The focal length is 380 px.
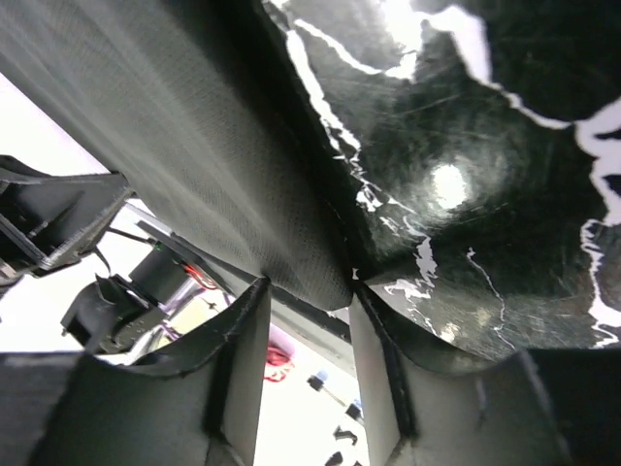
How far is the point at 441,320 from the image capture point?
0.411ft

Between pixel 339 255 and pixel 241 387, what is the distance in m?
0.047

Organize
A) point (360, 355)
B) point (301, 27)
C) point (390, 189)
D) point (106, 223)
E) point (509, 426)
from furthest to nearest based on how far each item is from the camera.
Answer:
1. point (106, 223)
2. point (360, 355)
3. point (390, 189)
4. point (301, 27)
5. point (509, 426)

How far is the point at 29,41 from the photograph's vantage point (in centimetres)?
13.4

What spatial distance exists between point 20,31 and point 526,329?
191 millimetres

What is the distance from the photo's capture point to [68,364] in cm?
3.4

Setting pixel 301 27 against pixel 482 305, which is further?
pixel 482 305

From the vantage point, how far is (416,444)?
0.063 m

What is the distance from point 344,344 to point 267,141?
21.2cm

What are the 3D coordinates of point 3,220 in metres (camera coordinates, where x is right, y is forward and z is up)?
(-0.214, 0.258, 0.011)

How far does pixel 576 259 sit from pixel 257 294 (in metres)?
0.087

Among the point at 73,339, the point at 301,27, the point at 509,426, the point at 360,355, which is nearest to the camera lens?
the point at 509,426

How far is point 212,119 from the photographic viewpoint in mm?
82

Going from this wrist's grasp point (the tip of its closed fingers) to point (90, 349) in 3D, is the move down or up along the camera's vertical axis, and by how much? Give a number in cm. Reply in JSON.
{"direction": "down", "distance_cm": 10.8}

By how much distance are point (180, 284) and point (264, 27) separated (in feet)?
1.535

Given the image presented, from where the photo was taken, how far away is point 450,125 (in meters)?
0.060

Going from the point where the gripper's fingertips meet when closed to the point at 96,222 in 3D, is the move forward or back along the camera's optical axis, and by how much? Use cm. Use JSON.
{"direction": "forward", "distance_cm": 12.7}

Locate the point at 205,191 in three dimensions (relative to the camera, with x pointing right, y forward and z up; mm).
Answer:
(-37, 127, 15)

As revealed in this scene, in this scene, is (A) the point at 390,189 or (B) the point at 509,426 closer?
(B) the point at 509,426

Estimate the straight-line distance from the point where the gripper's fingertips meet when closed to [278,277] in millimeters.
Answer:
18

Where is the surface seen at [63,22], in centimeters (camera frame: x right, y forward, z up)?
(-6.7, 10.1, 5.7)

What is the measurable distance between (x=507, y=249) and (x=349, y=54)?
48 mm

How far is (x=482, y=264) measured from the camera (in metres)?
0.085

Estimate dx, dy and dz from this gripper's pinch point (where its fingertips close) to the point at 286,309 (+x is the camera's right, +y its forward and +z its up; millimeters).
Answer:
(-21, 164, -40)

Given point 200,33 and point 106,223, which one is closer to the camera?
point 200,33

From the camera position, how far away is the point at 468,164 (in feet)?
0.210

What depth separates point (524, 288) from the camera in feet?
0.268
